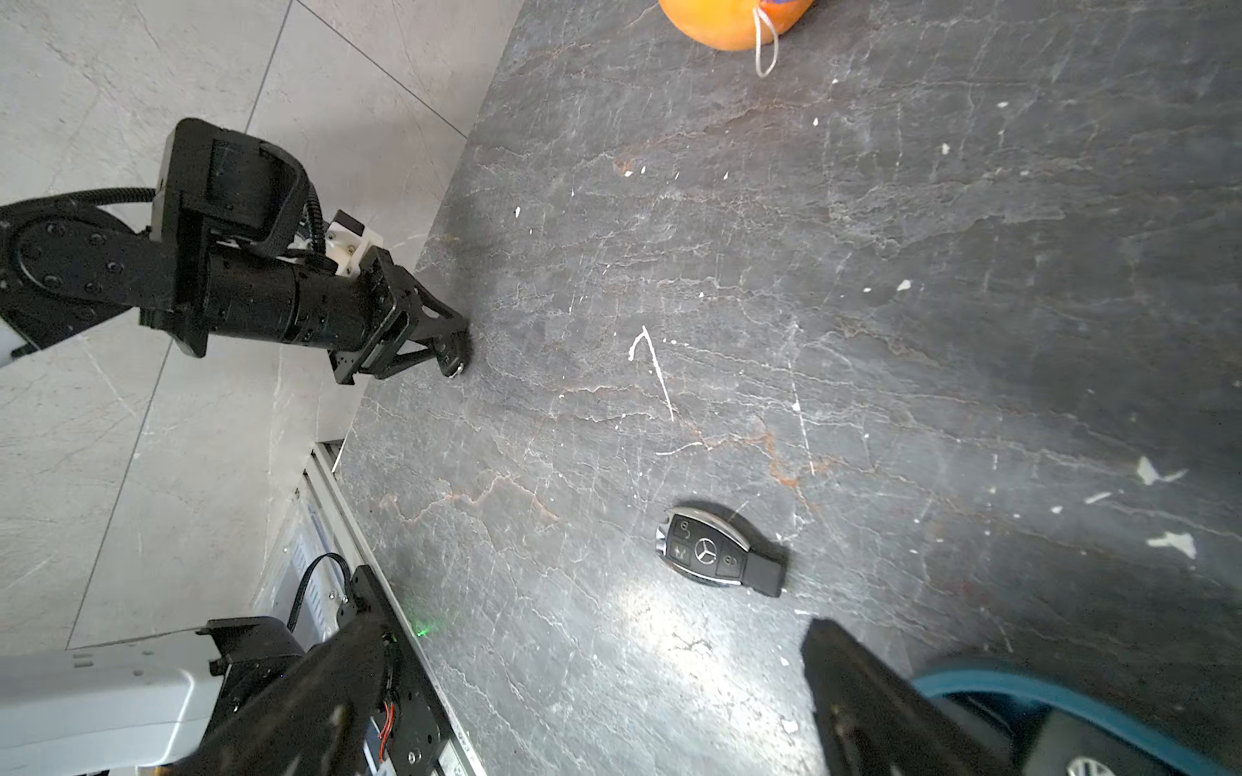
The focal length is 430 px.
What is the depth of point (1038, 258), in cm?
19.6
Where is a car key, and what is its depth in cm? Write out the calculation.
Pixel: (700, 545)
Endpoints: (705, 584), (736, 529)
Size in the image = √((736 - 705)² + (584 - 529)²) = 63 px
True size ≈ 3.4 cm
Distance from the camera = focal length × true size / size in the image = 430 × 3.4 / 63 = 23.2 cm
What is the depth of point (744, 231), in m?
0.283
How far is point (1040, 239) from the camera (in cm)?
19.7
